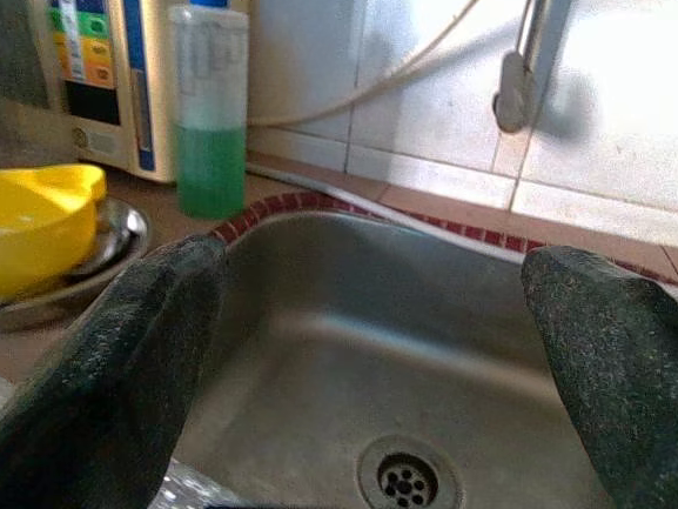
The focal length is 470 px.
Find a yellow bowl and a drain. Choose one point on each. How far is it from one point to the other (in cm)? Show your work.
Yellow bowl: at (51, 206), depth ≈ 34.6 cm
Drain: at (403, 474), depth ≈ 40.6 cm
Gap in the image plane ≈ 35.5 cm
Depth gap = 40.6 − 34.6 = 6.0 cm
Total distance = √(gap in the image plane² + depth gap²) = √(35.5² + 6.0²) = 36.0 cm
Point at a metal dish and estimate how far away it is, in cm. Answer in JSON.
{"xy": [65, 302], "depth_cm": 27.2}
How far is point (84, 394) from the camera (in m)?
0.055
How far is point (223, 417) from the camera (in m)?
0.416
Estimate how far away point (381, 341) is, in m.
0.514
